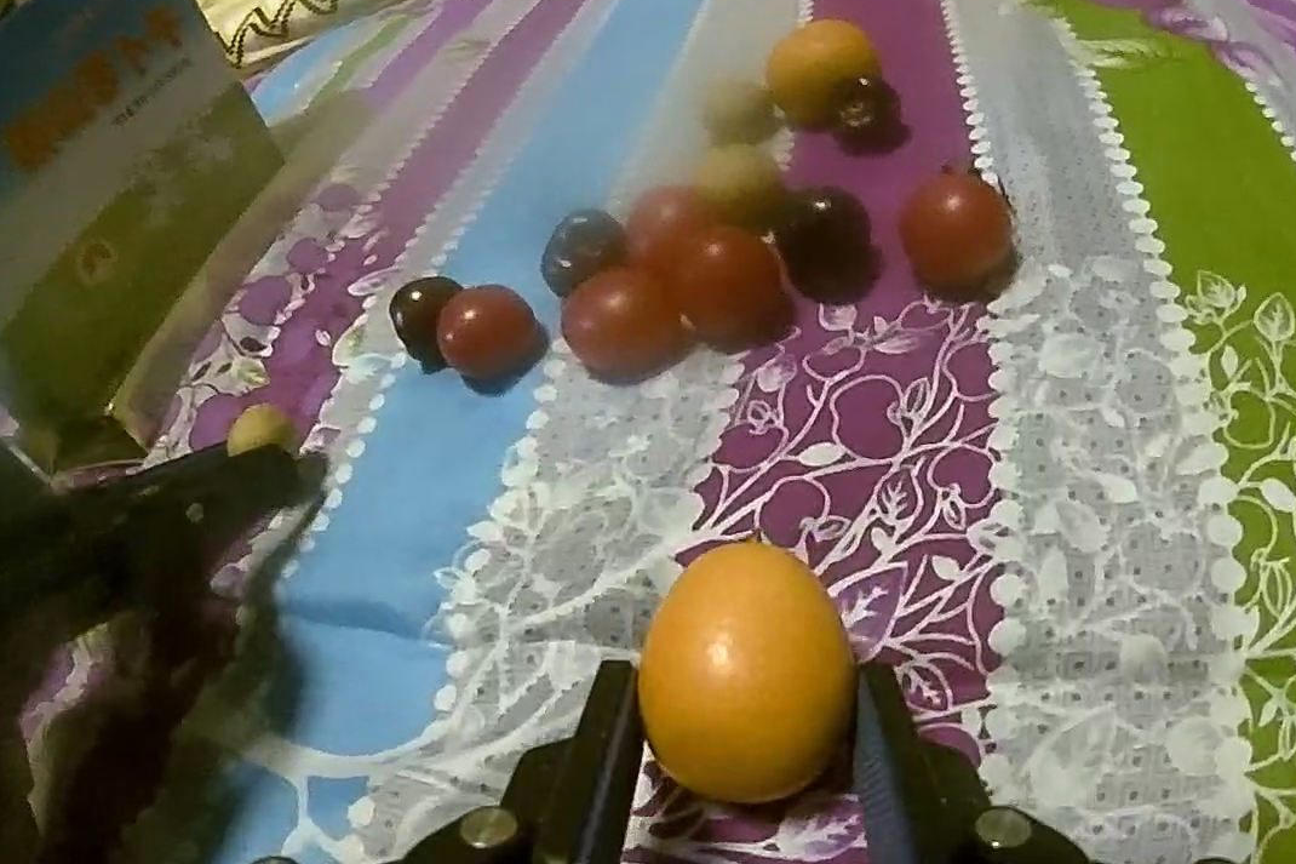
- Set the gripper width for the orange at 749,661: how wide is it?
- About 3.4 centimeters
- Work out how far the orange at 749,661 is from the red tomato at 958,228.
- About 11.8 centimeters
